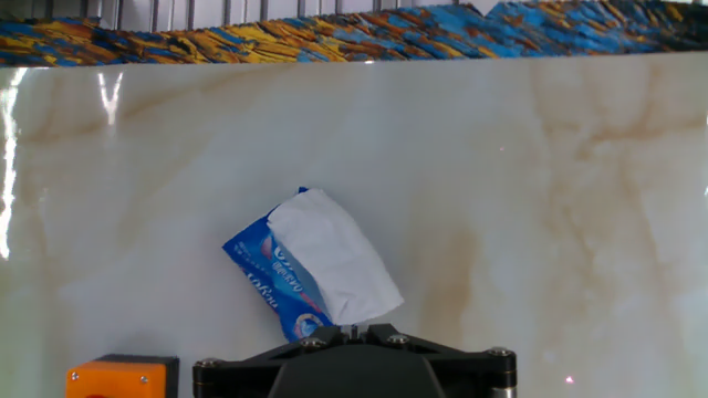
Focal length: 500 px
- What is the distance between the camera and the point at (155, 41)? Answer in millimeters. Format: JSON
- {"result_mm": 525}
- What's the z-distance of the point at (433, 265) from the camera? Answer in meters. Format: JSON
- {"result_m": 0.490}
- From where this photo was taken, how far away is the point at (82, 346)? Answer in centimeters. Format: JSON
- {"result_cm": 50.7}
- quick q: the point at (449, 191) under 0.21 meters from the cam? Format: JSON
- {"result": false}
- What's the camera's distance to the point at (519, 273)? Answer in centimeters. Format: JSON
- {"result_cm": 48.4}
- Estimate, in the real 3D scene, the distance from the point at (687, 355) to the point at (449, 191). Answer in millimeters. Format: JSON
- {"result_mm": 269}
